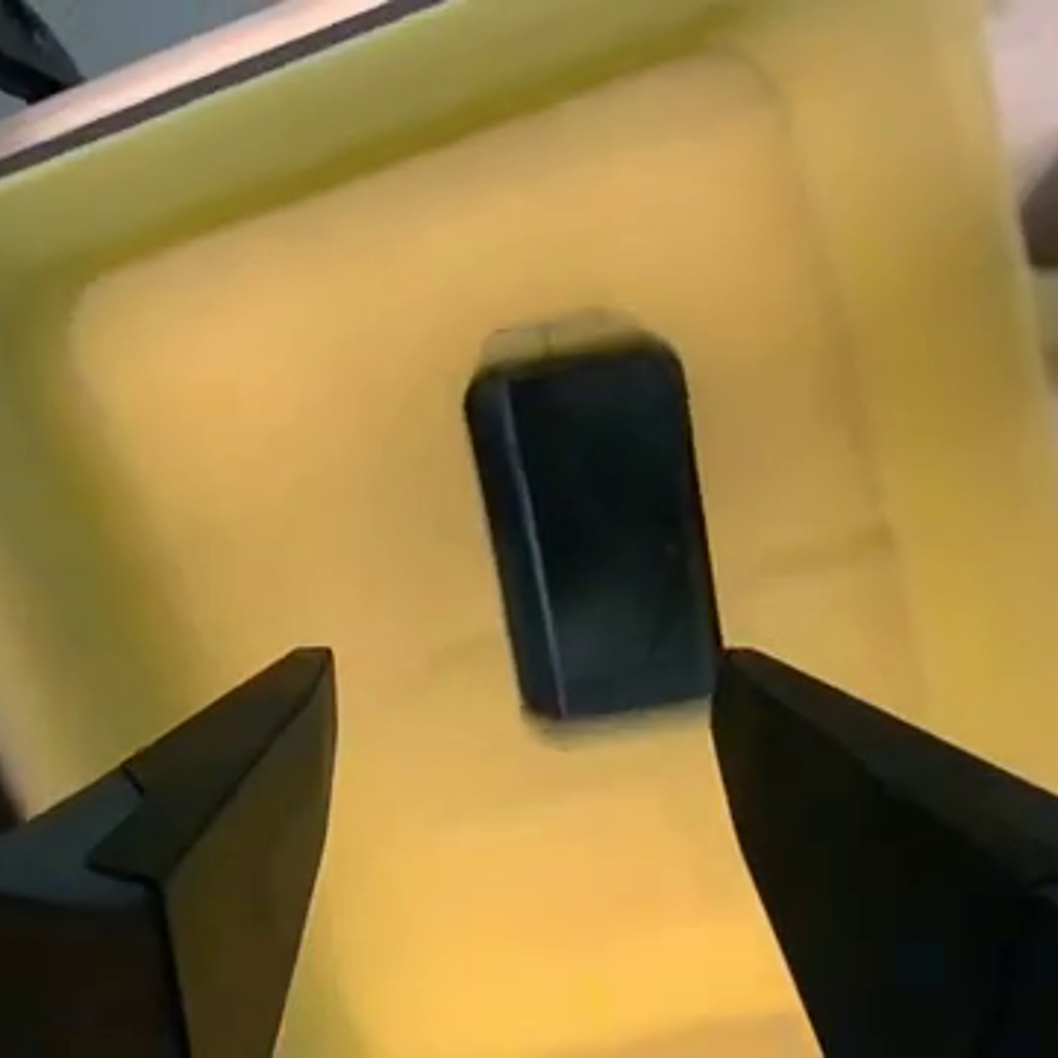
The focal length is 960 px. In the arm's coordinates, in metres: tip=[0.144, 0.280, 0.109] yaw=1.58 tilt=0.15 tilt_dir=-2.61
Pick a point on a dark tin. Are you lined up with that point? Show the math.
Dark tin: pixel (595, 527)
Spot straight below the gripper: (519, 616)
Offset right in the picture ≈ 0.010 m
Offset up in the picture ≈ 0.015 m
Picture right, in the arm's axes = (cos(yaw), sin(yaw)) = (cos(1.58), sin(1.58)) = (-0.009, 1.000)
Picture up, in the arm's axes = (-sin(yaw), cos(yaw)) = (-1.000, -0.009)
Move = offset right × picture right + offset up × picture up = 0.010 × (-0.009, 1.000) + 0.015 × (-1.000, -0.009) = (-0.015, 0.010) m
New position = tip + move = (0.144, 0.280) + (-0.015, 0.010) = (0.129, 0.290) m
Length of the move = √((-0.015)² + 0.010²) = 0.018 m
Lined up (within 0.02 m)? 0.018 < 0.02, so yes
